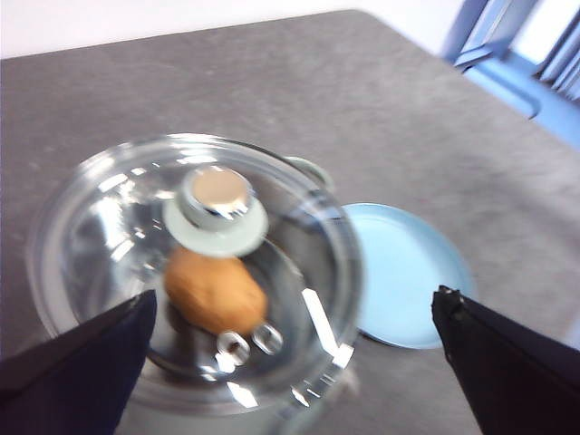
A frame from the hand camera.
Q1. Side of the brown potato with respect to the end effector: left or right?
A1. left

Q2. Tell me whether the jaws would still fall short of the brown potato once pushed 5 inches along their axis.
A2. yes

